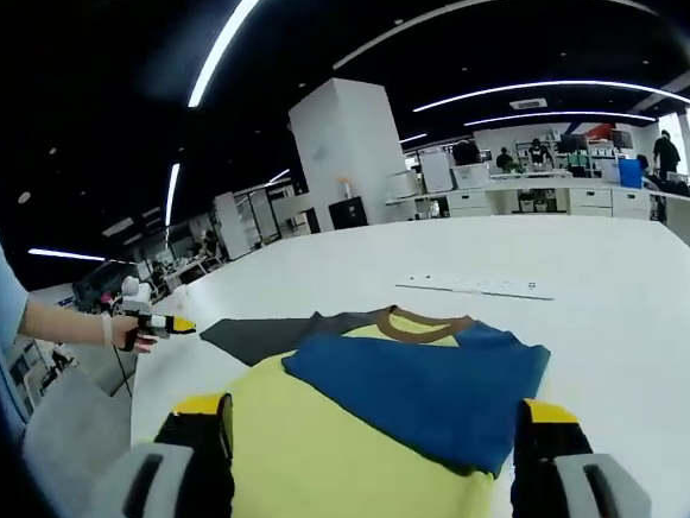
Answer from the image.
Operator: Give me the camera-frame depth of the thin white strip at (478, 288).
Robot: 0.366 m
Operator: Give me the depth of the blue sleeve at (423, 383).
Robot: 0.211 m
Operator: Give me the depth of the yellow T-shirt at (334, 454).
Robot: 0.166 m
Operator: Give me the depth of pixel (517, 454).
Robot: 0.055 m
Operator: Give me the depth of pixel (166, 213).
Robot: 5.019 m
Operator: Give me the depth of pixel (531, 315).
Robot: 0.252 m
